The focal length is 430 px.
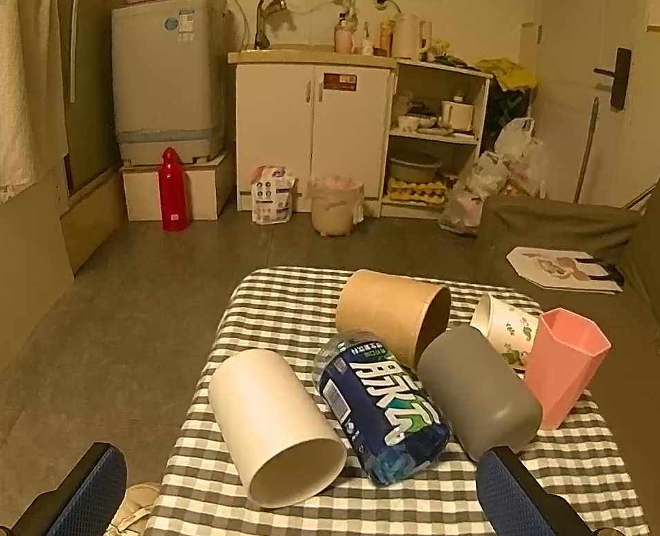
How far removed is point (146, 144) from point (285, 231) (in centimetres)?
78.3

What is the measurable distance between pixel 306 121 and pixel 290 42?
57.5cm

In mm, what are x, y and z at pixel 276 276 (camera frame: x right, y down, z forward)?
(-67, 11, 537)

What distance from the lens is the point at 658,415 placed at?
0.616 m

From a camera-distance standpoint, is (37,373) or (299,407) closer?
(299,407)

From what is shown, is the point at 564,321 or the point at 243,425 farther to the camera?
the point at 564,321

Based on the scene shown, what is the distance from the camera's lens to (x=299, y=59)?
1769 millimetres

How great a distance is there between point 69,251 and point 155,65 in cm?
88.6

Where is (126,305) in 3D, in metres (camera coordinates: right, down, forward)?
(-0.687, 0.114, 1.326)

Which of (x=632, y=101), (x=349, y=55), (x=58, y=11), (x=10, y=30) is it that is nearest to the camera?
(x=10, y=30)

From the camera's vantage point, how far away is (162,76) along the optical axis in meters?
1.654

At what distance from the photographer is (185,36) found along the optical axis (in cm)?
157.3

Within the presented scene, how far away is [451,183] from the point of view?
7.122 ft

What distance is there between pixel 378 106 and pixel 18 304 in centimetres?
167.2

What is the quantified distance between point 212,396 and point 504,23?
2.511m

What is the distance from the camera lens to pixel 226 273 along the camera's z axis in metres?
1.556

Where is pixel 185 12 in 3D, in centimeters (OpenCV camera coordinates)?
(-58.0, -112.2, 152.2)

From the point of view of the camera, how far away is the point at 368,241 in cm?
187.8

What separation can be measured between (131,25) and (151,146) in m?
0.601

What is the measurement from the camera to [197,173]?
1880mm

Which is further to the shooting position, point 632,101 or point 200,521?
point 632,101

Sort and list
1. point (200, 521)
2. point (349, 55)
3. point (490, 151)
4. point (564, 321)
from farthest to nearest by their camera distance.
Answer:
point (490, 151)
point (349, 55)
point (564, 321)
point (200, 521)

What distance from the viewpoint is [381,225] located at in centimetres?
205.1
